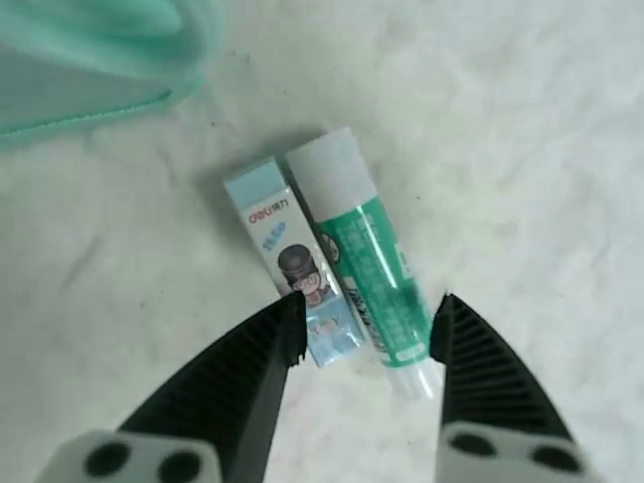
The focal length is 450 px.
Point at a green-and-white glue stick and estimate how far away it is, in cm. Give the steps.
Location: (327, 166)
Opposite edges: (317, 140), (426, 396)
Size in the image = sqrt((426 - 317)^2 + (396 - 140)^2) = 278 px
True size: about 9.5 cm
Depth = focal length * true size / size in the image = 450 * 9.5 / 278 = 15.4 cm
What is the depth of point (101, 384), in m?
0.161
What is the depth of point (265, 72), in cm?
14.8
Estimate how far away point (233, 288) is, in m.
0.160
